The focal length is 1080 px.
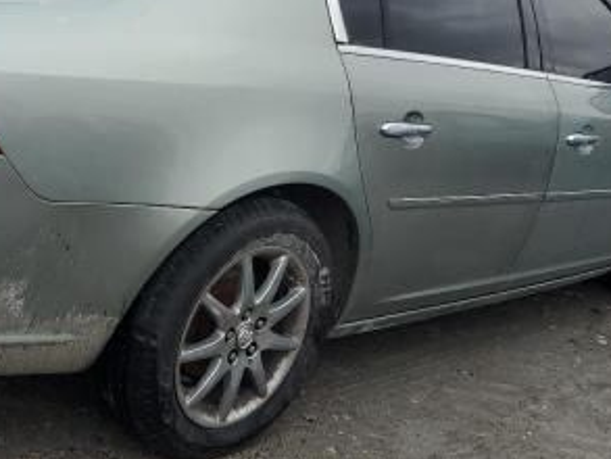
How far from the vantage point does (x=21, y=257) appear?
225cm

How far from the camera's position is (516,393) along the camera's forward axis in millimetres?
3897

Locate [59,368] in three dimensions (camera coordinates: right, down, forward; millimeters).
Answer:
(-572, 324, 2478)

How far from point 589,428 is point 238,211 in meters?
1.69

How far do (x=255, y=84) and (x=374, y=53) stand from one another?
1.70 ft

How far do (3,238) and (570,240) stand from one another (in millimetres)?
2498

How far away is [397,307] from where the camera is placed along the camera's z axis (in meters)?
3.42

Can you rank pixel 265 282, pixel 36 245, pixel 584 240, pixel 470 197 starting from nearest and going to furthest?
pixel 36 245 < pixel 265 282 < pixel 470 197 < pixel 584 240

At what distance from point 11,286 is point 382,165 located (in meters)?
1.16

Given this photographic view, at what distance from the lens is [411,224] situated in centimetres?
322

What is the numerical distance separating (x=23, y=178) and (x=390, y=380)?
74.1 inches

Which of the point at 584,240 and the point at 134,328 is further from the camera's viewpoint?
the point at 584,240

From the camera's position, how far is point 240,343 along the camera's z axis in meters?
2.87

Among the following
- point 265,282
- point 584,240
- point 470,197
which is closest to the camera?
point 265,282

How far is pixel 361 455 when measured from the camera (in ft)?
10.5

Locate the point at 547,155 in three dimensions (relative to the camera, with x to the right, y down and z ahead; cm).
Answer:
(80, -25, 371)

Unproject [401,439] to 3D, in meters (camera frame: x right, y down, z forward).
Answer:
(0.28, 0.63, 3.36)

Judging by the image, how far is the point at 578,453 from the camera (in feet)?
11.6

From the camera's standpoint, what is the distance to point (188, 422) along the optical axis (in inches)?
110

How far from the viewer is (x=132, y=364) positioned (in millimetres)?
2611

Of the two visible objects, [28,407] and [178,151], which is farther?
[28,407]

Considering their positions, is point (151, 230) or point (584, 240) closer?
point (151, 230)

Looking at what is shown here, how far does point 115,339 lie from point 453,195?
121cm
